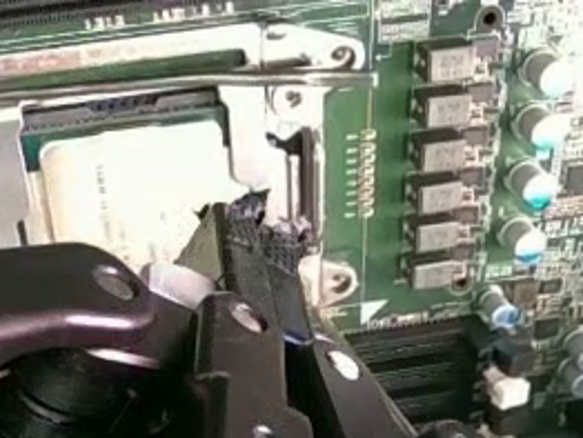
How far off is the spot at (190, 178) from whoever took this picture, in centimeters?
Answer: Estimated at 18.8 cm.
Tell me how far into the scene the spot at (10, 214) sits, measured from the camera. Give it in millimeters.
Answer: That's 182 mm.
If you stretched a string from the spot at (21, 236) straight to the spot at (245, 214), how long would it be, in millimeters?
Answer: Estimated: 55 mm.
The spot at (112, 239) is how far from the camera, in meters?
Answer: The camera is 0.189 m from the spot at (112, 239).
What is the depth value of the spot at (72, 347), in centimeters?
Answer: It's roughly 10.3 cm from the lens.
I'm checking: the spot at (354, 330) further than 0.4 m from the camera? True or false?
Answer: false
